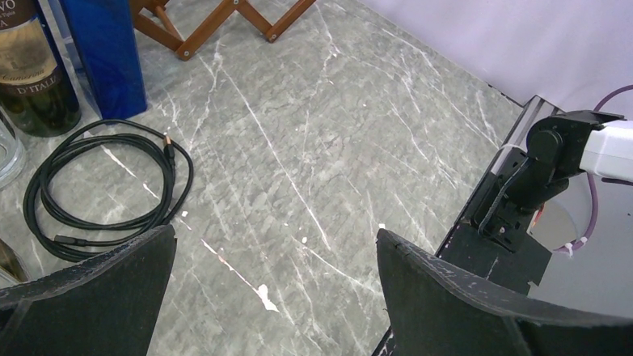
left shift needed to align gripper with the bottle near (1, 30)?
=> Yes
What forward advance puts the fingertips level with the bottle near (1, 30) (centimetres)? Roughly is fine.
=> Approx. 22cm
